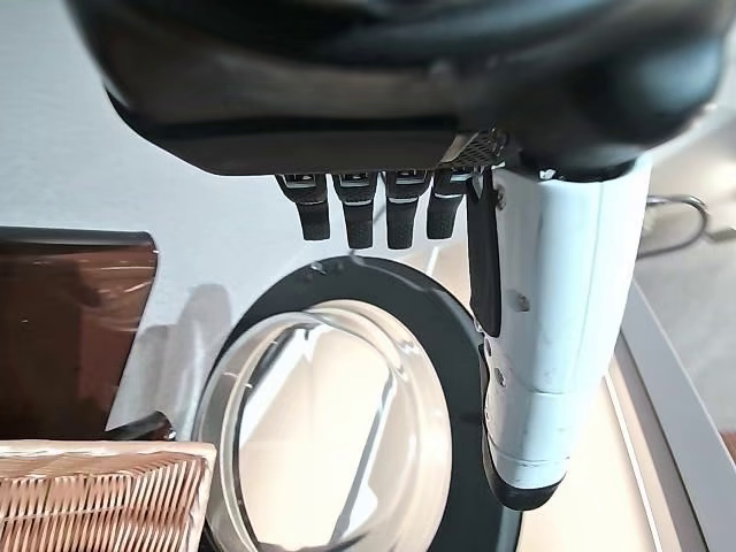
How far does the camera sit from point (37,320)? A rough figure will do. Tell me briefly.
Around 0.32 metres.
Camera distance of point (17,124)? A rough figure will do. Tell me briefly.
0.53 metres from the camera.
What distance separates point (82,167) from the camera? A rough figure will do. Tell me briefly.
Approximately 0.59 metres.
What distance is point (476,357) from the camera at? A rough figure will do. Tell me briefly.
Looks like 0.33 metres.
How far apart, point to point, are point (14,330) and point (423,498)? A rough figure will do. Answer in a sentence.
It's about 0.37 metres.
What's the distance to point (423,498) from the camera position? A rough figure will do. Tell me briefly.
Approximately 0.30 metres.
